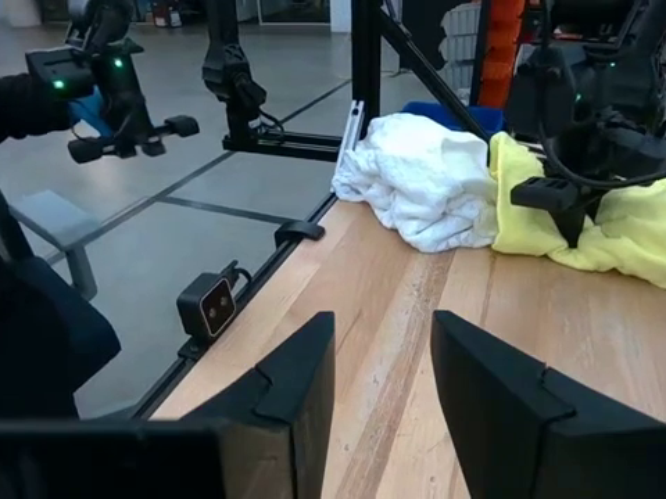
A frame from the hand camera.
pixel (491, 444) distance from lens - 72 mm
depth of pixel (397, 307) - 452 mm
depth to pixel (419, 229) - 531 mm
